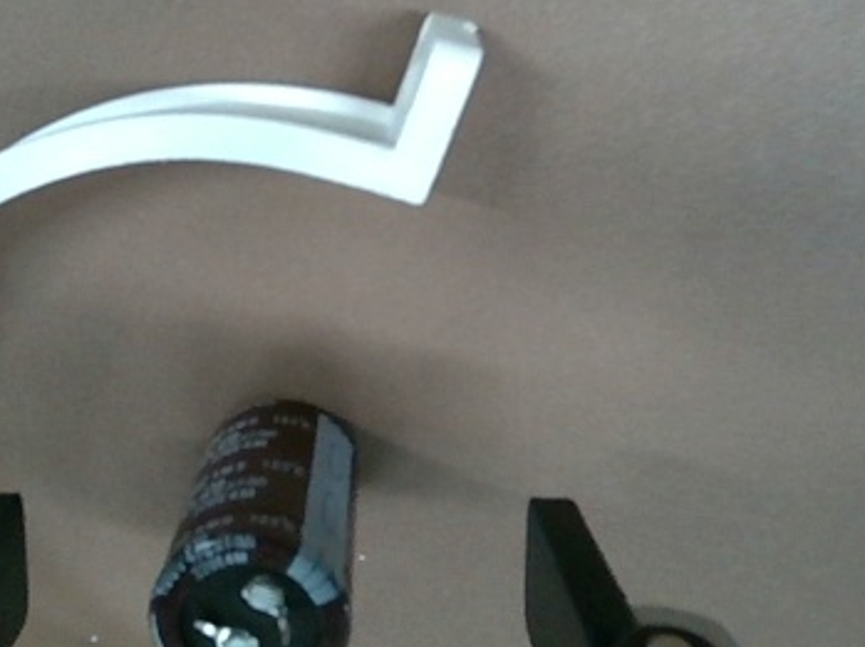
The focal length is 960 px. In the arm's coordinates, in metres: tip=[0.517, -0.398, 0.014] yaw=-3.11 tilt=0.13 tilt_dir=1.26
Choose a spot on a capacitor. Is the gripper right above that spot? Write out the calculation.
Capacitor: pixel (254, 586)
Where the gripper would land: (274, 562)
Gap right in the picture ≈ -0.001 m
Gap up in the picture ≈ 0.011 m (as if seen from straight overhead; perspective puts the point's pixel below the landing spot)
Picture right, in the arm's axes = (cos(yaw), sin(yaw)) = (cos(-3.11), sin(-3.11)) = (-1.000, -0.032)
Picture up, in the arm's axes = (-sin(yaw), cos(yaw)) = (0.032, -1.000)
Move = gap right × picture right + gap up × picture up = -0.001 × (-1.000, -0.032) + 0.011 × (0.032, -1.000) = (0.001, -0.011) m
New position = tip + move = (0.517, -0.398) + (0.001, -0.011) = (0.518, -0.409) m
Length of the move = √(0.001² + (-0.011)²) = 0.011 m
Lined up (within 0.02 m)? 0.011 < 0.02, so yes
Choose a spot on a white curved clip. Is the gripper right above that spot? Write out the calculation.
White curved clip: pixel (385, 149)
Where the gripper would land: (274, 562)
Gap right in the picture ≈ 0.019 m
Gap up in the picture ≈ 0.071 m
Picture right, in the arm's axes = (cos(yaw), sin(yaw)) = (cos(-3.11), sin(-3.11)) = (-1.000, -0.032)
Picture up, in the arm's axes = (-sin(yaw), cos(yaw)) = (0.032, -1.000)
Move = gap right × picture right + gap up × picture up = 0.019 × (-1.000, -0.032) + 0.071 × (0.032, -1.000) = (-0.017, -0.072) m
New position = tip + move = (0.517, -0.398) + (-0.017, -0.072) = (0.500, -0.470) m
Length of the move = √((-0.017)² + (-0.072)²) = 0.074 m
Lined up (within 0.02 m)? 0.074 ≥ 0.02, so no
